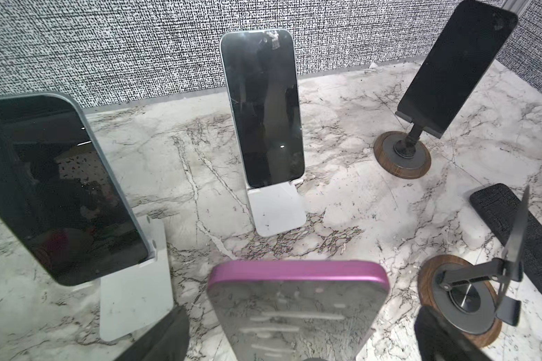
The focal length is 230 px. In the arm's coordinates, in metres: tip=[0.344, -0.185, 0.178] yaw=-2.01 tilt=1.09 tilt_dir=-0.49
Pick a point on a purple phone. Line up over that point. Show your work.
Purple phone: at (297, 315)
Going straight down, the gripper lands at: (299, 316)
Offset right in the picture ≈ 0.000 m
Offset up in the picture ≈ 0.000 m
Picture right, in the arm's axes = (cos(yaw), sin(yaw)) = (cos(-2.01), sin(-2.01)) = (-0.425, -0.905)
Picture up, in the arm's axes = (-sin(yaw), cos(yaw)) = (0.905, -0.425)
Move = offset right × picture right + offset up × picture up = 0.000 × (-0.425, -0.905) + 0.000 × (0.905, -0.425) = (0.000, 0.000) m
New position = tip + move = (0.344, -0.185) + (0.000, 0.000) = (0.344, -0.185) m
Distance to move = √(0.000² + 0.000²) = 0.000 m
Lined up before the move (within 0.02 m)? 0.000 < 0.02, so yes
